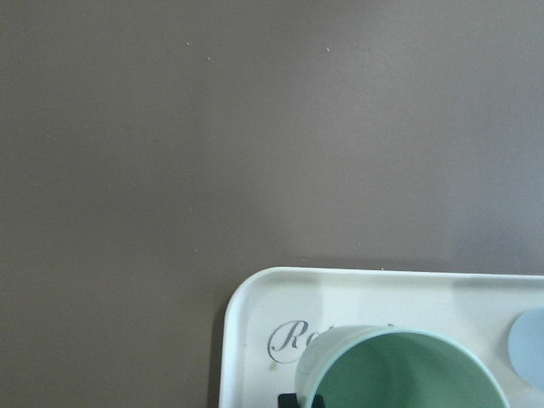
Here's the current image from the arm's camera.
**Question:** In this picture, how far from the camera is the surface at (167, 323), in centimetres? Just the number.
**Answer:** 24.9

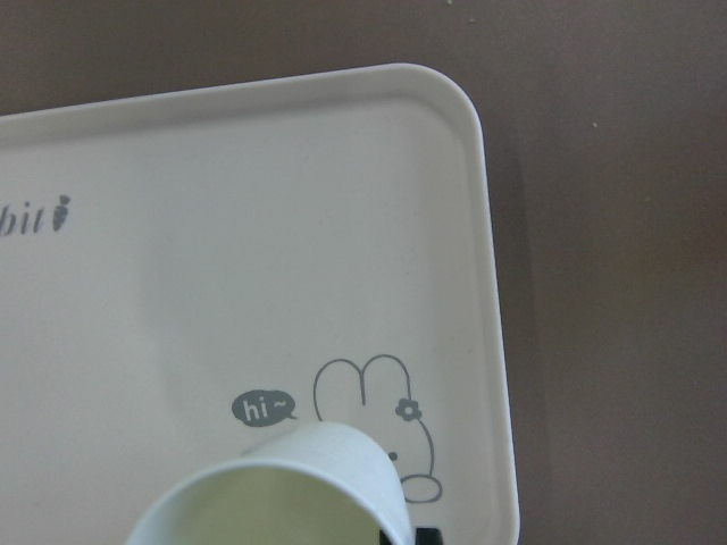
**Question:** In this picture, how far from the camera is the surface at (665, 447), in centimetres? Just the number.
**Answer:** 21.2

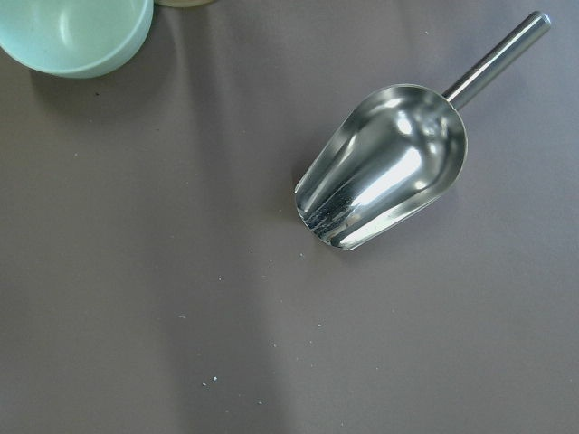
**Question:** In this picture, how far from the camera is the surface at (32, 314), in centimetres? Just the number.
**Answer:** 37.4

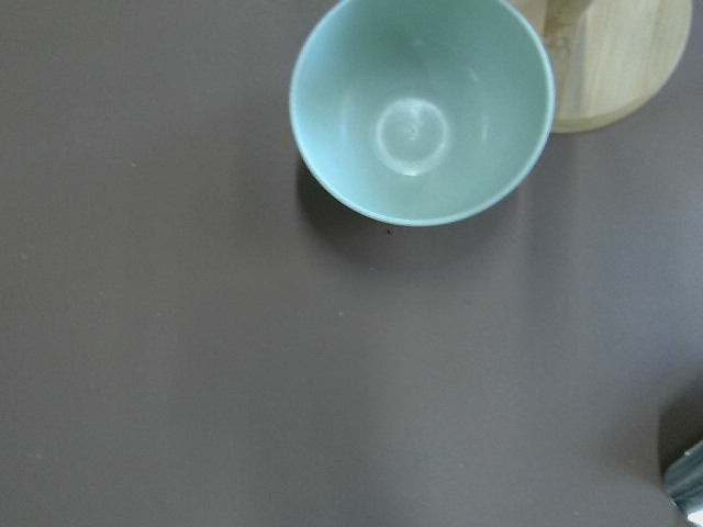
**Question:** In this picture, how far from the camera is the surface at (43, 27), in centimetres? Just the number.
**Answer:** 33.8

